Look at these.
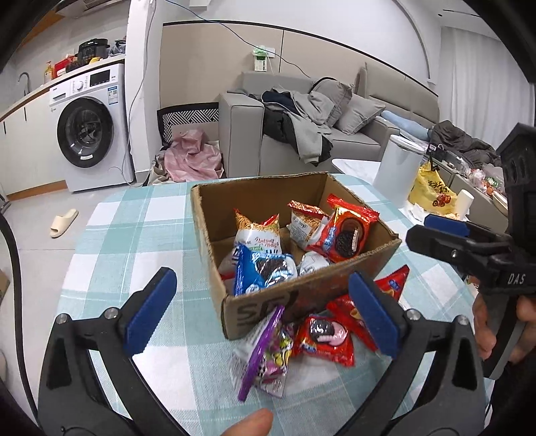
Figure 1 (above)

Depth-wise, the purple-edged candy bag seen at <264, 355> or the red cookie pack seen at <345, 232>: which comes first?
the purple-edged candy bag
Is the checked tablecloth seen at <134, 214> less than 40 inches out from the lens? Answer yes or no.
yes
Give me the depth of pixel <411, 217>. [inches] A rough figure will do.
30 inches
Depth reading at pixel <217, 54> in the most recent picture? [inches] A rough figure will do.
67 inches
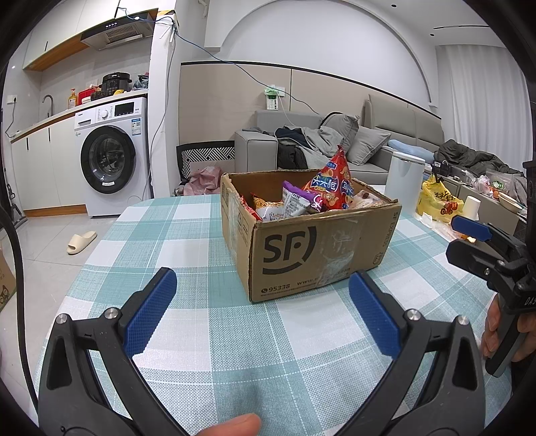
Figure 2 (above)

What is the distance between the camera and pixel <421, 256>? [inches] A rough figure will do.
15 inches
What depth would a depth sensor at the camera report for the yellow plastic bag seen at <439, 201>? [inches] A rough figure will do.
33 inches
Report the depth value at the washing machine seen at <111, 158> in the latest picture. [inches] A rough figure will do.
61 inches
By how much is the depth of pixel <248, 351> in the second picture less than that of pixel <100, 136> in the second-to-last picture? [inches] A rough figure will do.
43 inches
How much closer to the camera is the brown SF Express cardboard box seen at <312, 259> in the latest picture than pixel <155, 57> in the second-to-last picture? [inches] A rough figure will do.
45 inches
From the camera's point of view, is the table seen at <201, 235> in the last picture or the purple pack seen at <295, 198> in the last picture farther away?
the table
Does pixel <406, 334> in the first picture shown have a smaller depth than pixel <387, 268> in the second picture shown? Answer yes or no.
yes
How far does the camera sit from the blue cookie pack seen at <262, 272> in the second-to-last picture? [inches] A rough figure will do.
10 inches
